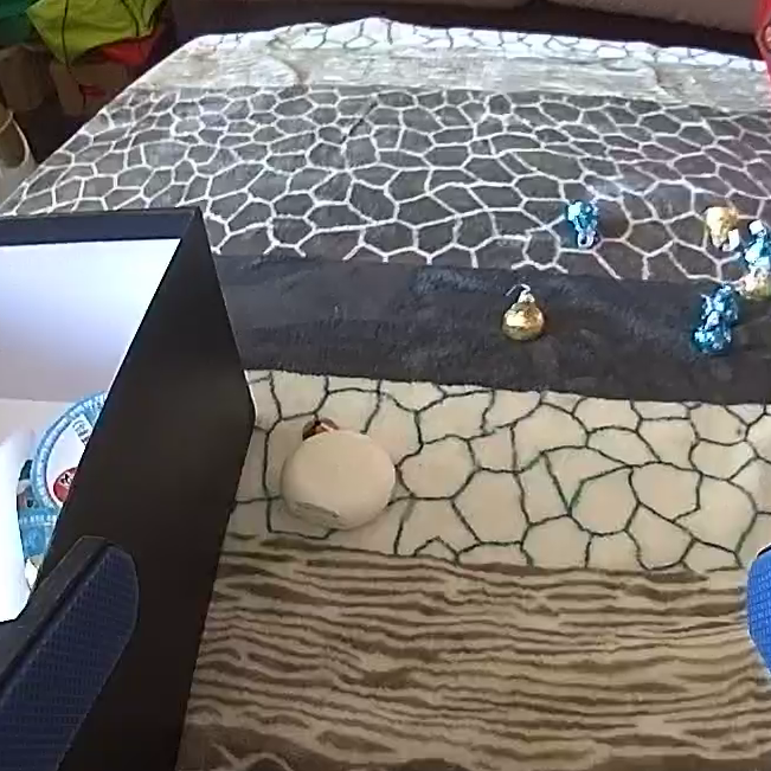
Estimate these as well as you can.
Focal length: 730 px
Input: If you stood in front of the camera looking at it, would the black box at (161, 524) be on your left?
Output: no
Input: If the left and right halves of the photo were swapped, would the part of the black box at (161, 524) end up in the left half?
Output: no
